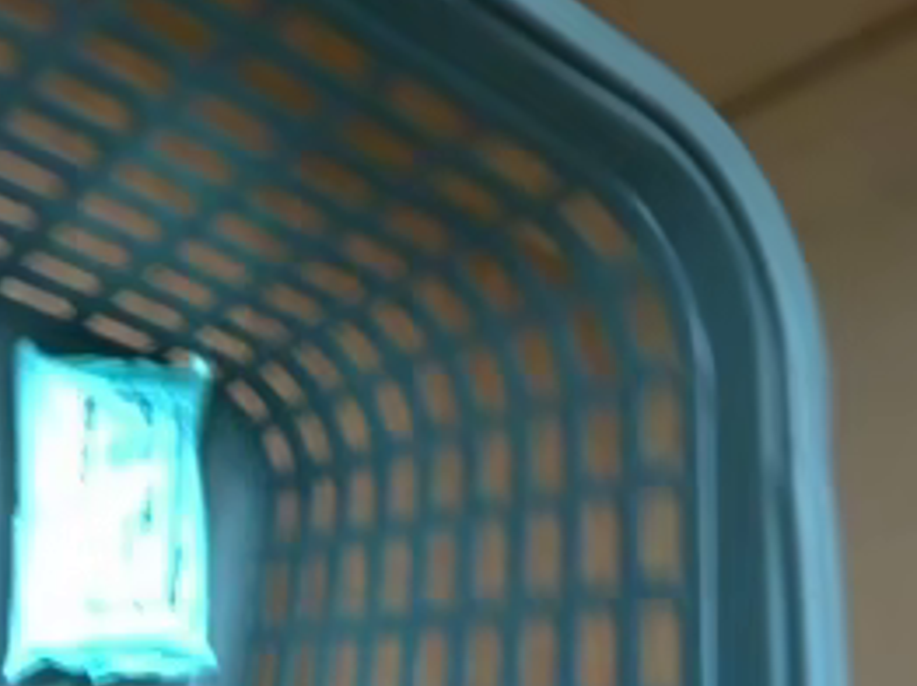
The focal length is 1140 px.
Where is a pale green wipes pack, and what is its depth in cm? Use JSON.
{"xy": [113, 540], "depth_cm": 41.2}
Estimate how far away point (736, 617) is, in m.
0.31
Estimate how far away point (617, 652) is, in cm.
33.1
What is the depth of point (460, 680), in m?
0.37
